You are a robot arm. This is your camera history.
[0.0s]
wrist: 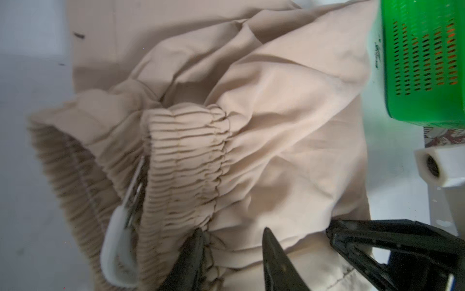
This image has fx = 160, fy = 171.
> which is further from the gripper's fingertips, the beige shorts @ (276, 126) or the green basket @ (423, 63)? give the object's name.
green basket
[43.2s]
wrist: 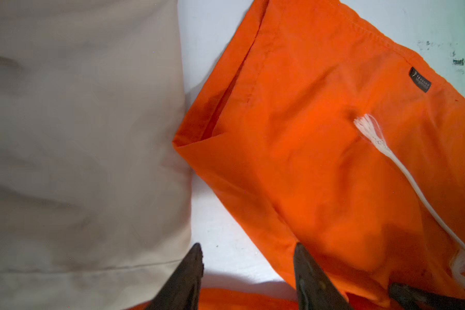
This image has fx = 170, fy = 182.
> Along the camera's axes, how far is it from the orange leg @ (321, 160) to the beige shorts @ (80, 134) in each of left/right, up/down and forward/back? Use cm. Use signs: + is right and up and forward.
[-19.0, 2.0, -5.9]
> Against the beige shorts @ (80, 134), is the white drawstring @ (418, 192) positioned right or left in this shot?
right
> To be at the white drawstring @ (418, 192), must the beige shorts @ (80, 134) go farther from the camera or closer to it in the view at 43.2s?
farther
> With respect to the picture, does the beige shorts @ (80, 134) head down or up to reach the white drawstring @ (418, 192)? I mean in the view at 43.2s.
down
